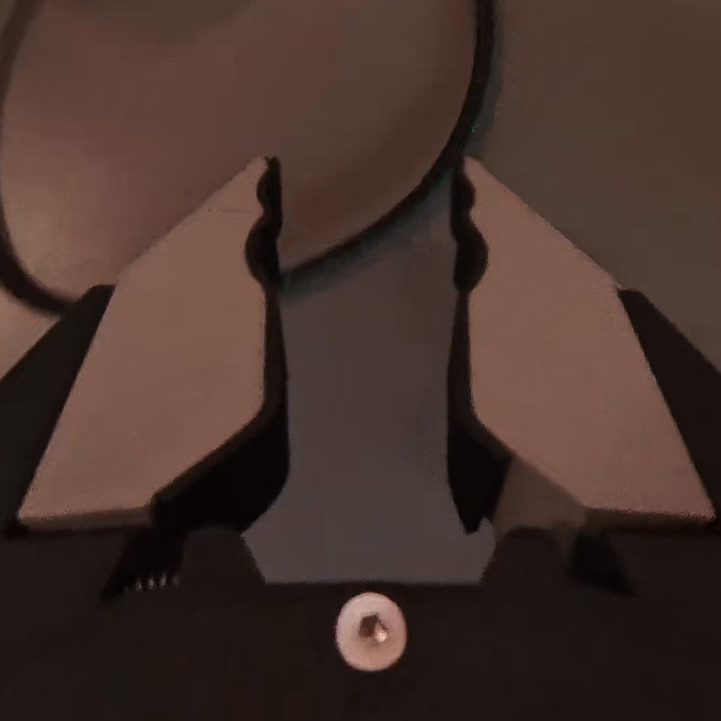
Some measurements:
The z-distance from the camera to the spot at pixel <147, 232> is 20.1 cm.
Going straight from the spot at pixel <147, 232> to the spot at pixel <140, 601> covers 16.5 cm.
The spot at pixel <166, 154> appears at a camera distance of 20.0 cm.
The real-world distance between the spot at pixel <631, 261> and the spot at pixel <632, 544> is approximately 15.9 cm.
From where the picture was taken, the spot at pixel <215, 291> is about 9.3 cm away.
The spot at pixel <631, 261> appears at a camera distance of 20.1 cm.
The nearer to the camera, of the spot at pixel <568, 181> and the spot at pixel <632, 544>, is the spot at pixel <632, 544>.
